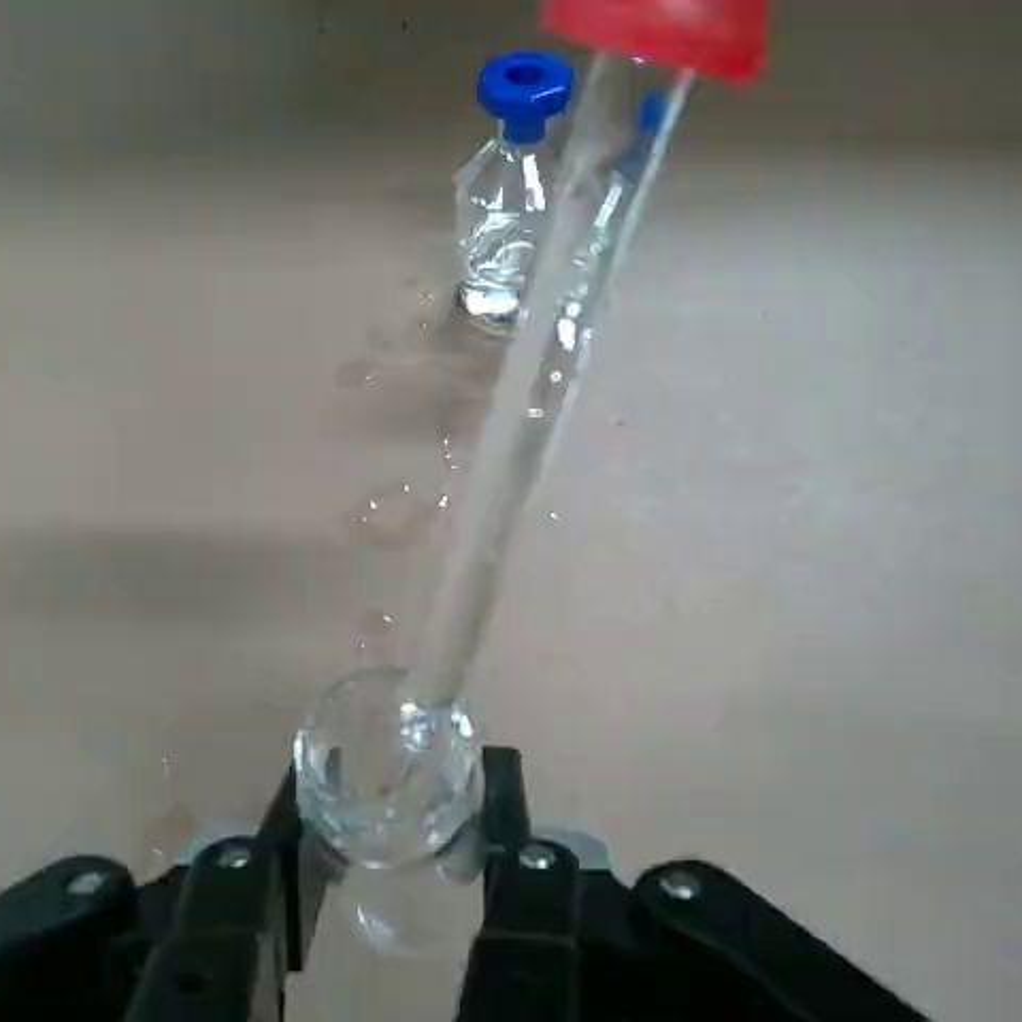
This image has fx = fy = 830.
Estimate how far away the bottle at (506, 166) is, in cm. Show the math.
True size ~ 11.5 cm
Edges: (477, 323), (529, 51)
Size in the image = sqrt((529 - 477)**2 + (323 - 51)**2) = 277 px
Depth = focal length * true size / size in the image = 830 * 11.5 / 277 = 34.5 cm
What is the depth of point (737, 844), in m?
0.26
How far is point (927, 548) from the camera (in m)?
0.31
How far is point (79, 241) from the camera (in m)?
0.44
